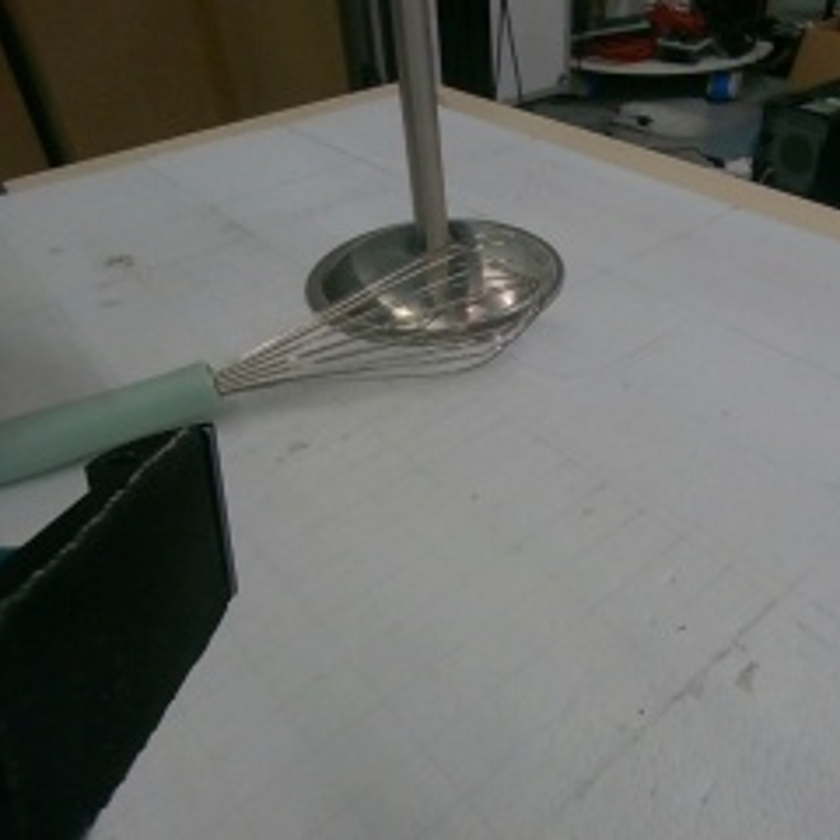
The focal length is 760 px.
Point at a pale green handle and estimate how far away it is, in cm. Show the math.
Pixel: (50, 439)
Edges: (65, 402), (83, 459)
Size in pixels = sqrt((83 - 65)^2 + (459 - 402)^2) = 60 px
Physical size: about 2.5 cm
Distance from the camera = focal length * physical size / size in pixels = 760 * 2.5 / 60 = 31.7 cm
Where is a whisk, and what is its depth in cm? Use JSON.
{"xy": [428, 323], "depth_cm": 39.1}
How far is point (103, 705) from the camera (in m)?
0.07
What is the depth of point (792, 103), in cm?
161.7
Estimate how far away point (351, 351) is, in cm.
38.2
